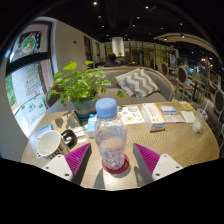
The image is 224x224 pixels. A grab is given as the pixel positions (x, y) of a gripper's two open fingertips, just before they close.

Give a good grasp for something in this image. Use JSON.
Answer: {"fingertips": [[90, 125], [127, 120]]}

